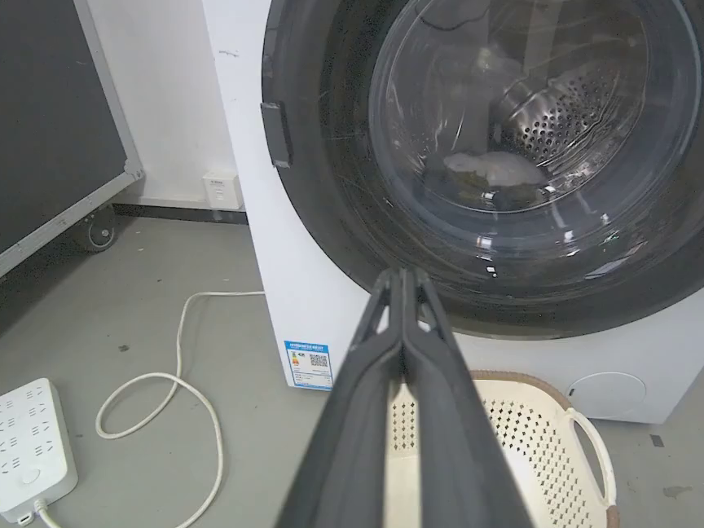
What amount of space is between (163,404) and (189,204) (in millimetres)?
681

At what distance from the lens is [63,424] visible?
0.71 metres

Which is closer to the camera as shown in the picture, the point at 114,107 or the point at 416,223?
the point at 416,223

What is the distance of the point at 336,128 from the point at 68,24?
0.86 metres

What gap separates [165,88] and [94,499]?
895 millimetres

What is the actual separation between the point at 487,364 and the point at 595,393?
173mm

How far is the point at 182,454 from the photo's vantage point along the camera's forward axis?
657mm

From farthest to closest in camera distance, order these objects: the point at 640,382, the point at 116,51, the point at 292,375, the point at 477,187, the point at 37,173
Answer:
the point at 116,51 → the point at 37,173 → the point at 292,375 → the point at 640,382 → the point at 477,187

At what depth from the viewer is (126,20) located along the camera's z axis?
96.6 centimetres

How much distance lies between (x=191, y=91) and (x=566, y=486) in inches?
44.30

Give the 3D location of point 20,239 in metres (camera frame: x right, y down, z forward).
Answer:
(-0.675, -0.050, 0.890)

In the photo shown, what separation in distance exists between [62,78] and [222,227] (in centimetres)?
50.0

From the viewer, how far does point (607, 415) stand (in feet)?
1.90

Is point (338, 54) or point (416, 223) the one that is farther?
point (416, 223)

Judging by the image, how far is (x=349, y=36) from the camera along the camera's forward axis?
358 mm

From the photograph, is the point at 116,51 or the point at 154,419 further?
the point at 116,51

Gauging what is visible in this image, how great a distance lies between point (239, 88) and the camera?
1.350 ft

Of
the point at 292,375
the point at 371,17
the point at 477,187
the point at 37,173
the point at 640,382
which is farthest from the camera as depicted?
the point at 37,173

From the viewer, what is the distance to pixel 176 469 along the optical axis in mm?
637

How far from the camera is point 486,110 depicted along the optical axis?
1.314 feet

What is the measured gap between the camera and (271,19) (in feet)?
1.14

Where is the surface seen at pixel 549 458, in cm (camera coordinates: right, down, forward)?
(26.7, 26.6, 51.3)

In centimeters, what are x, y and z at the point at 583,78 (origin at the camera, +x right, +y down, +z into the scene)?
(22.3, -18.1, 35.4)
